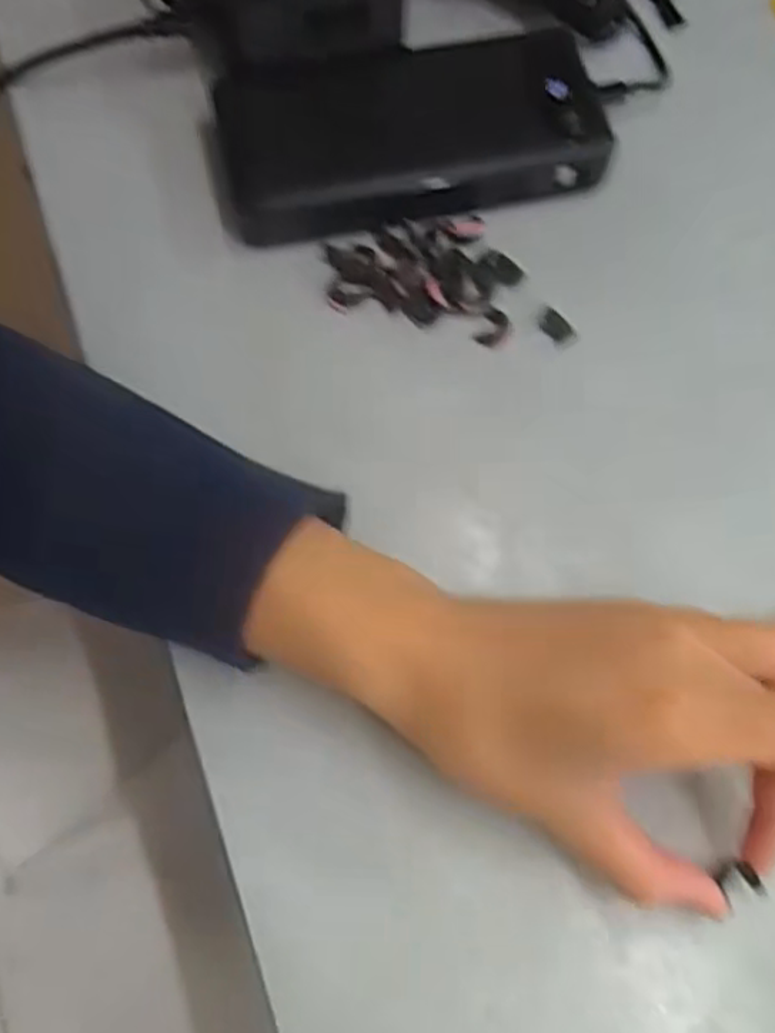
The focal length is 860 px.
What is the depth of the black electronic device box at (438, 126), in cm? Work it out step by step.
Edge pixels: (214, 166), (602, 106)
Real size ≈ 16.1 cm
Apparent size = √((602 − 214)² + (166 − 106)²) = 393 px
Depth = focal length × real size / apparent size = 860 × 16.1 / 393 = 35.2 cm
